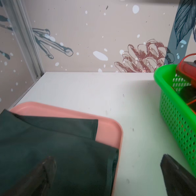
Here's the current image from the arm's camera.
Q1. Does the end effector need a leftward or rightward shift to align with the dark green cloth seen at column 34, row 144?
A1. Looks like left.

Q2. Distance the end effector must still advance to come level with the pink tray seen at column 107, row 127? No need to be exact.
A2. About 5 in, forward only.

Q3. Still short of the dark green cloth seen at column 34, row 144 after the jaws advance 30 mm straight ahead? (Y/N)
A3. Y

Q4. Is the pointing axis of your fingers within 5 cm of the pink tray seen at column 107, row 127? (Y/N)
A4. N

